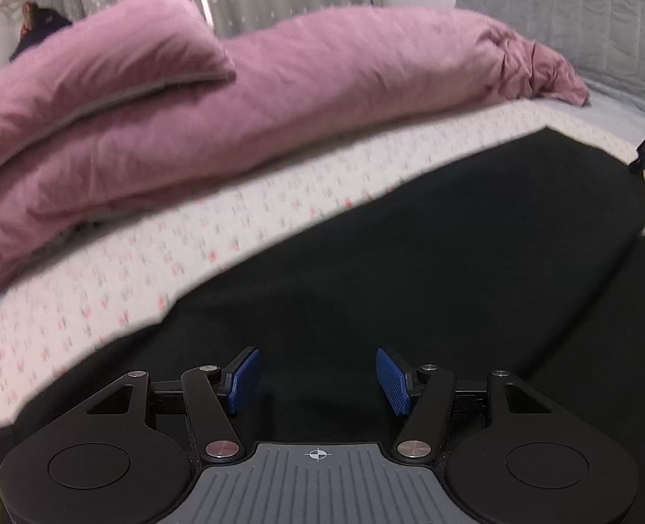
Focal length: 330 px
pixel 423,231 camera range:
11 in.
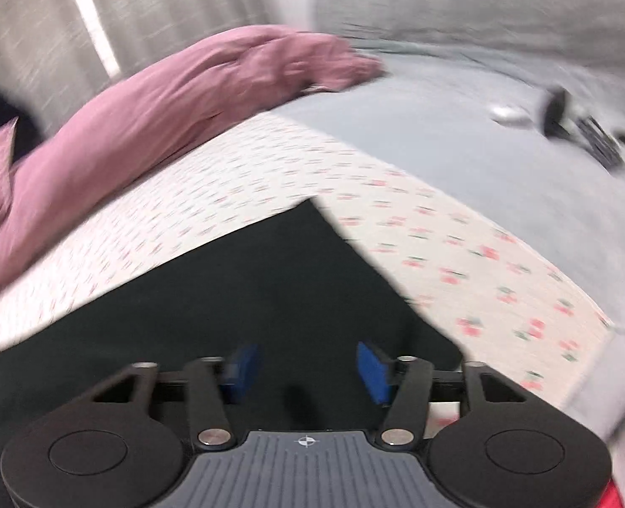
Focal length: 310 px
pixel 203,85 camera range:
24 in.
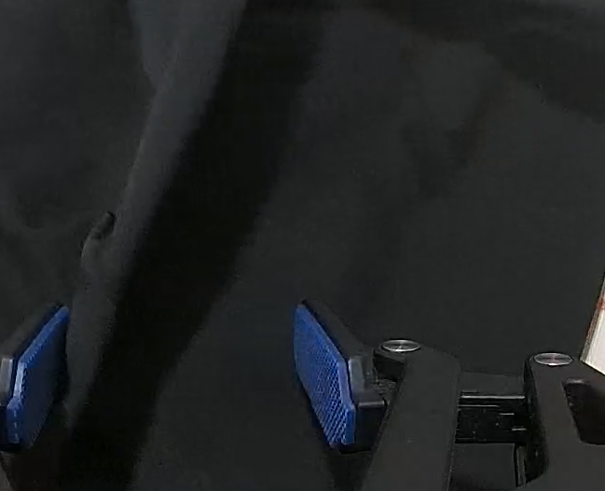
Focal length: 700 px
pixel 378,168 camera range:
9 in.
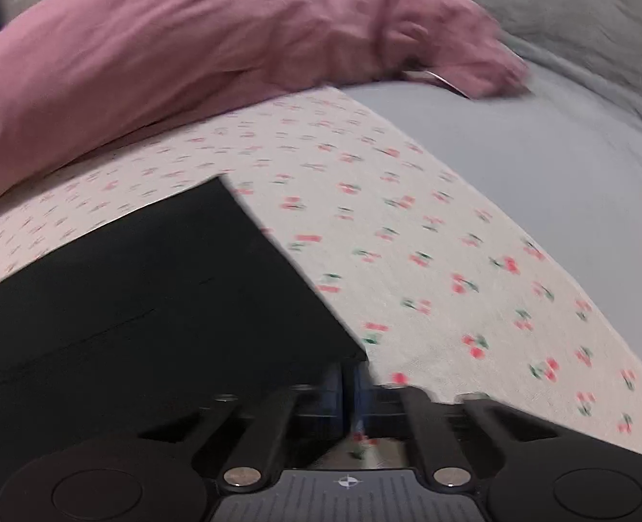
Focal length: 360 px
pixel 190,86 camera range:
14 in.
